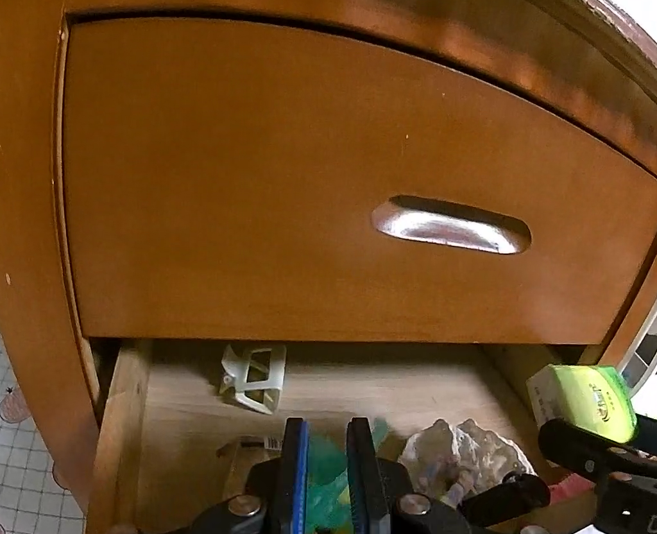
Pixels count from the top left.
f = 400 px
> What depth does the camera see the spot at pixel <165, 205> at? Report lengths in m.
0.156
> What depth does the camera see the spot at pixel <448, 445> at? Report lengths in m.
0.238
> What depth does the camera see the spot at pixel <366, 97> at? Report lengths in m.
0.154
> What depth does the camera see the spot at pixel <140, 206> at? Report lengths in m.
0.153
